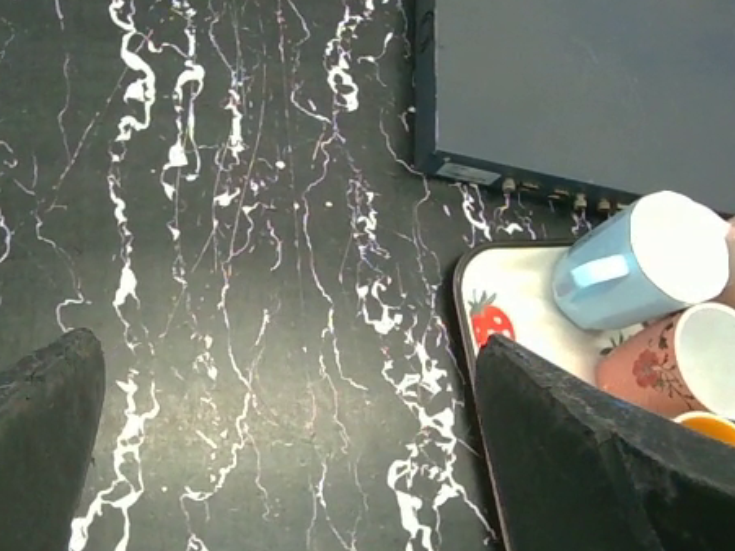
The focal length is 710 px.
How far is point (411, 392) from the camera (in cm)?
51.9
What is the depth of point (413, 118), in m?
0.60
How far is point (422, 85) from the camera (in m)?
0.59
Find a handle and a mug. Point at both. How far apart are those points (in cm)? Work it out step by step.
Handle: pixel (602, 271), depth ≈ 49.8 cm
Mug: pixel (644, 268), depth ≈ 47.0 cm
Gap in the image plane ≈ 1.7 cm
Depth gap = 49.8 - 47.0 = 2.8 cm
Straight-line distance = sqrt(gap in the image plane^2 + depth gap^2) = sqrt(1.7^2 + 2.8^2) = 3.3 cm
